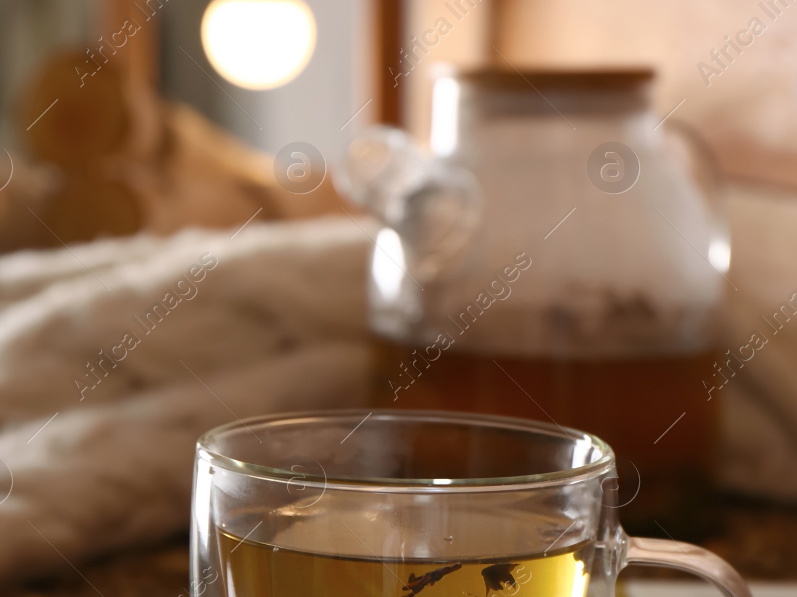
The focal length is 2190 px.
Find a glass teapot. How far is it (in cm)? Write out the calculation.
Location: (554, 273)
Edge pixels: (436, 83), (706, 513)
Size in pixels = √((706 − 436)² + (513 − 83)²) = 508 px
Real size ≈ 16.3 cm
Distance from the camera = focal length × real size ÷ size in pixels = 2190 × 16.3 ÷ 508 = 70.3 cm
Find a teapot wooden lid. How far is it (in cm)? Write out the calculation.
Location: (554, 77)
Edge pixels: (441, 71), (652, 77)
Size in pixels = √((652 − 441)² + (77 − 71)²) = 211 px
Real size ≈ 6.8 cm
Distance from the camera = focal length × real size ÷ size in pixels = 2190 × 6.8 ÷ 211 = 70.6 cm
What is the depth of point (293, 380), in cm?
72.3
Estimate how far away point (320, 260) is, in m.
0.75
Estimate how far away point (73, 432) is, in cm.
67.2
